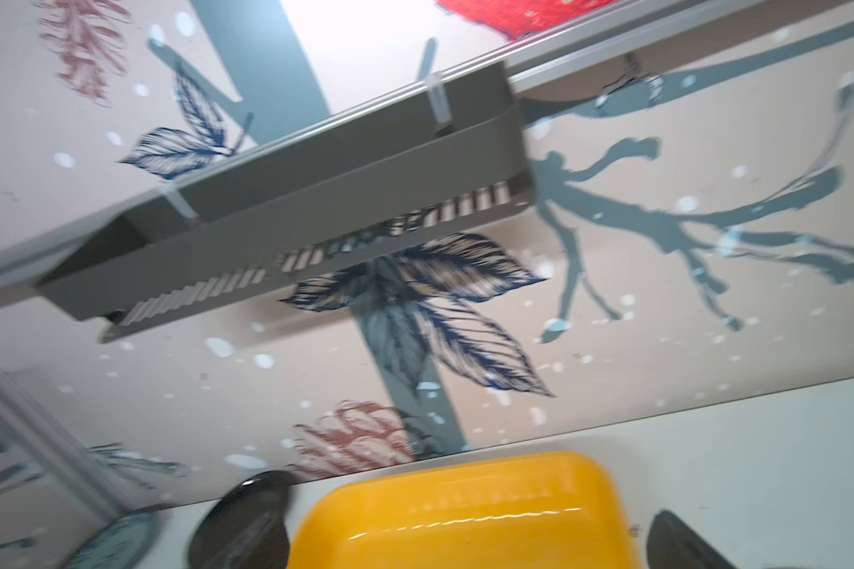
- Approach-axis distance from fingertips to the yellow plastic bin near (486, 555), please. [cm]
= 18.2
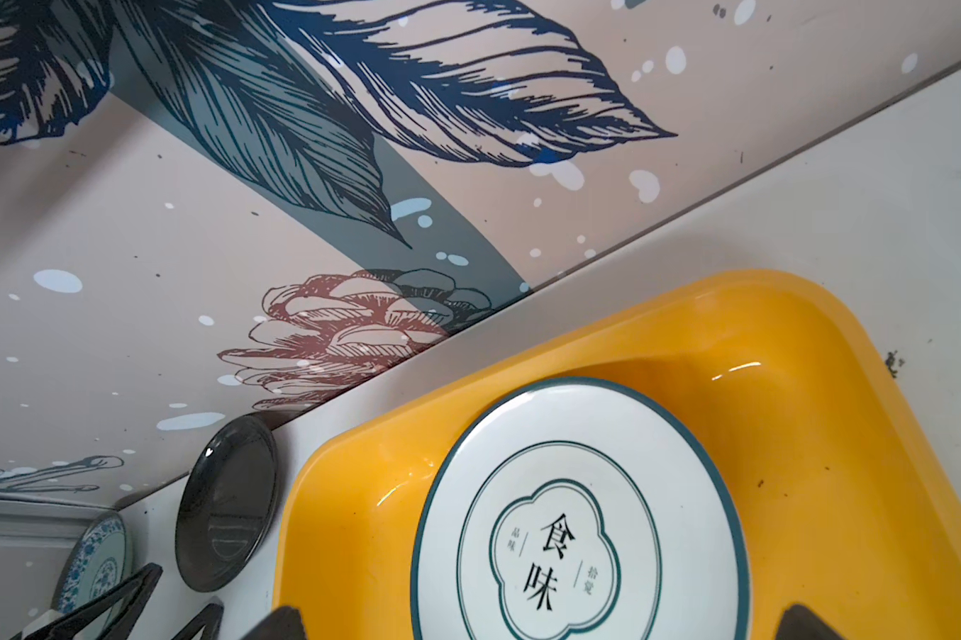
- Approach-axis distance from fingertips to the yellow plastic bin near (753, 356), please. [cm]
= 17.2
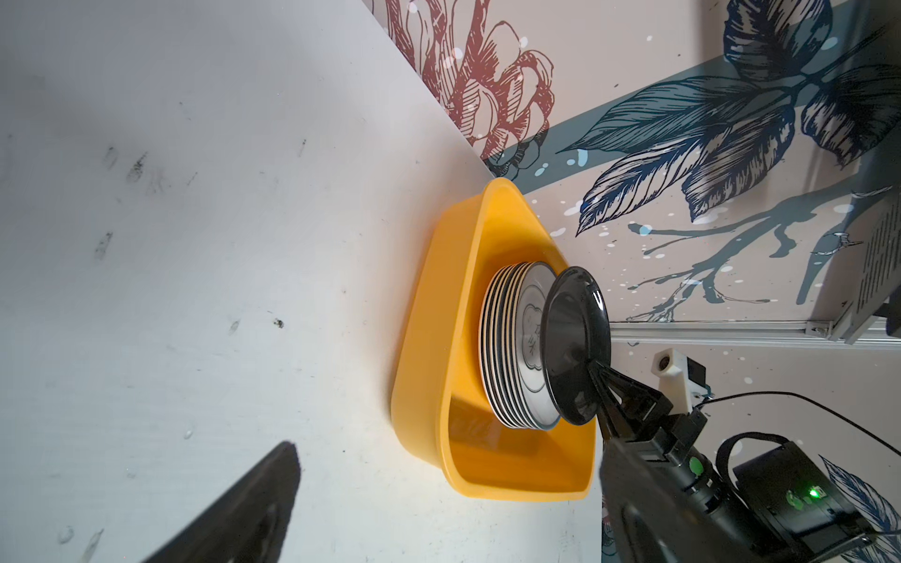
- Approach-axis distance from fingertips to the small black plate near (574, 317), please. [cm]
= 22.7
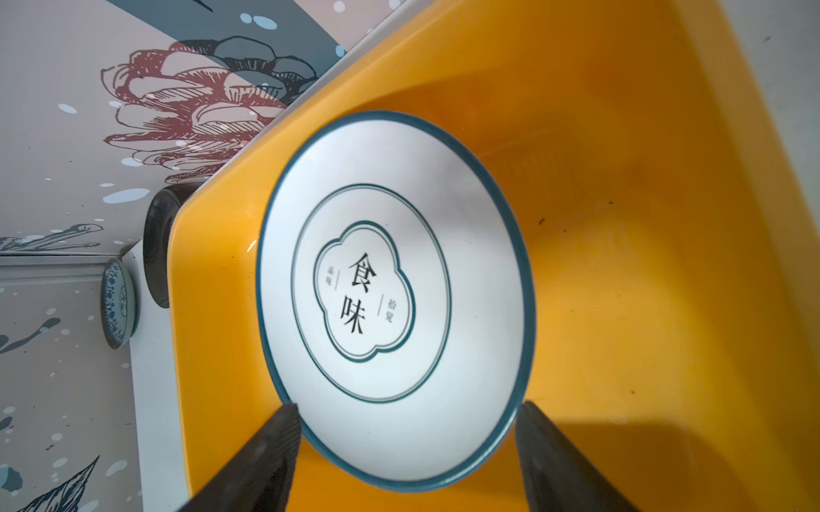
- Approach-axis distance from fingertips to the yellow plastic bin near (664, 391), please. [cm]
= 2.7
